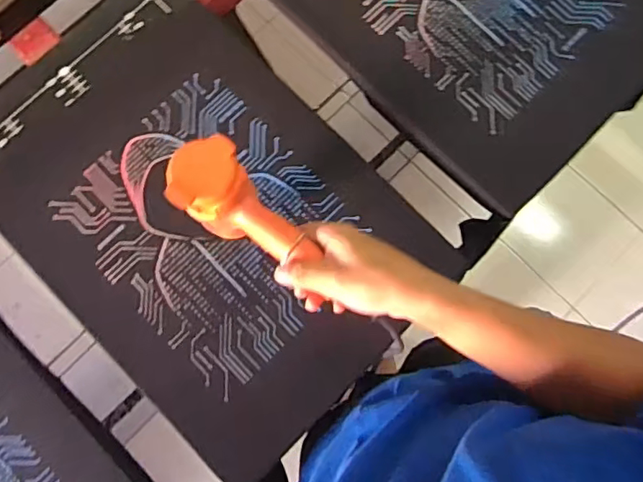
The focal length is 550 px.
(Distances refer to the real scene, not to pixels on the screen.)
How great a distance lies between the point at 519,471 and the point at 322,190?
1.542 feet

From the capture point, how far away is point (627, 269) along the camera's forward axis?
5.944ft

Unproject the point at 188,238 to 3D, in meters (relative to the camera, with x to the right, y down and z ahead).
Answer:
(-0.173, -0.004, 0.716)

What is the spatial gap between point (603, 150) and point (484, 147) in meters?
1.16

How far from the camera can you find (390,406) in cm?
50.9

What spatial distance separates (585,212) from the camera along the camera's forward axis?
1850 millimetres

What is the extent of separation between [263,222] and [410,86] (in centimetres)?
36.3

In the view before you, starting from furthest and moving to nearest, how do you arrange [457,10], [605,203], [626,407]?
[605,203] > [457,10] > [626,407]

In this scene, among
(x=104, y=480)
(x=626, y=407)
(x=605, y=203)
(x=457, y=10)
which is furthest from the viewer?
(x=605, y=203)

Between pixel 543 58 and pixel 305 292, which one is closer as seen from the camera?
pixel 305 292

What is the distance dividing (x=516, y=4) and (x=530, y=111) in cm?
16.1

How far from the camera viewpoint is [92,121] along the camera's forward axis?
0.74m

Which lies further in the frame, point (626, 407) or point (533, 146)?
point (533, 146)

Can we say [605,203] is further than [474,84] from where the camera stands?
Yes

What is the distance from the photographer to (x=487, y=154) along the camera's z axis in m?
0.74

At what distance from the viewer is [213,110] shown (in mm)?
741

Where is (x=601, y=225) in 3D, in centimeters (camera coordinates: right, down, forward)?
(92.4, -5.4, 182.1)

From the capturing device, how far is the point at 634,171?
1661 millimetres

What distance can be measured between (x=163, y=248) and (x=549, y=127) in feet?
1.76

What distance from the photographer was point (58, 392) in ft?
2.31

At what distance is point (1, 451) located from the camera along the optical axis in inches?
27.12

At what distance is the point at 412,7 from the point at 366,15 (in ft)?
0.22

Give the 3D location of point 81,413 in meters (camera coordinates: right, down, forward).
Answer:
(-0.302, 0.216, 0.705)
